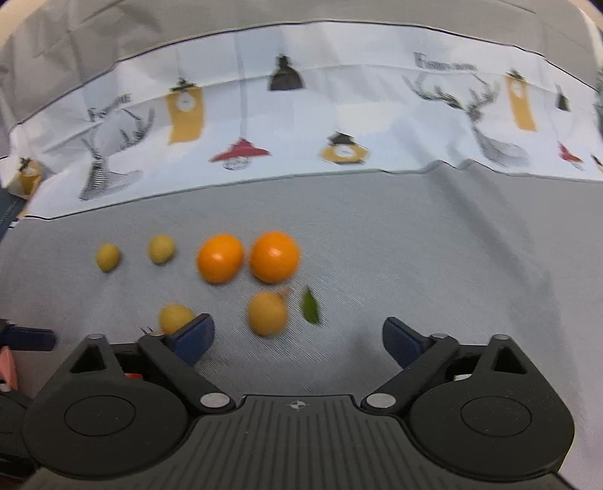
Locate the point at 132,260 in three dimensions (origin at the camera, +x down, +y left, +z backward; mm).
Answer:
(8, 170, -251)

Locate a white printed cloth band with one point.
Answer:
(301, 124)

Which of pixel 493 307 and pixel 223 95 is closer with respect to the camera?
pixel 493 307

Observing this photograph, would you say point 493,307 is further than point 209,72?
No

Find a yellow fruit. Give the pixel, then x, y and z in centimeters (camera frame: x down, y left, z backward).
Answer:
(268, 313), at (4.0, 2.1, -18.3)

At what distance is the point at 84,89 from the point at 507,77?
2.610 ft

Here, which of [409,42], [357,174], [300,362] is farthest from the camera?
[409,42]

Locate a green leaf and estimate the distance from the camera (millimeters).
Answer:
(311, 310), 199 millimeters

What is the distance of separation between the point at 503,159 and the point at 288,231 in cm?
33.8

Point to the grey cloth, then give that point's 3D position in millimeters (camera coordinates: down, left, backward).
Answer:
[433, 245], at (-7, -115, -226)

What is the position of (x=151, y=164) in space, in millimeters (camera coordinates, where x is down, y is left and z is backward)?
(-133, 225, -370)

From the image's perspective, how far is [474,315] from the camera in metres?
0.178

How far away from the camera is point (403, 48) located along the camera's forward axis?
0.370m

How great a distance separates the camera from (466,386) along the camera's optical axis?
0.186ft

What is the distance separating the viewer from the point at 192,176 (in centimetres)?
33.7

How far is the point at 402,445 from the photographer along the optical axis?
42 millimetres

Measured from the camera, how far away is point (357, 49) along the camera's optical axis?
371 mm

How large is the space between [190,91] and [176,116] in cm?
4.8

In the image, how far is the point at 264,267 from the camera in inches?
8.09

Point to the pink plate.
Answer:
(7, 367)

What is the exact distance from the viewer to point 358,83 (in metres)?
0.389

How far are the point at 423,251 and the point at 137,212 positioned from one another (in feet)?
1.037
